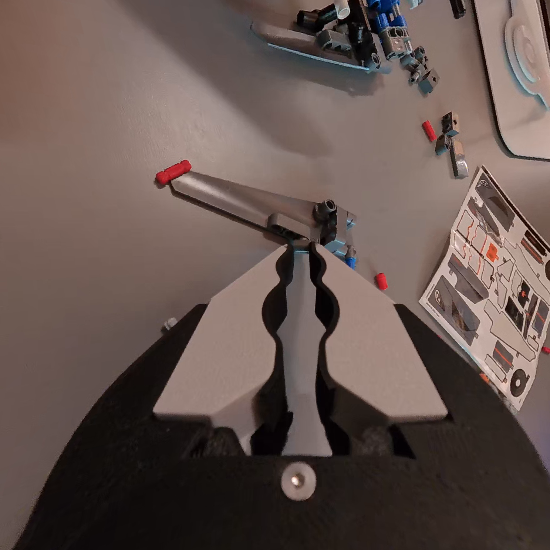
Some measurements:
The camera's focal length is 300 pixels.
The long grey panel assembly at (254, 204) is at a depth of 14.8 centimeters.
The sticker sheet at (496, 289) is at a depth of 23.0 centimeters.
The red pin at (173, 172) is at a depth of 13.1 centimeters.
Pixel (418, 22) is at a depth of 23.3 centimeters.
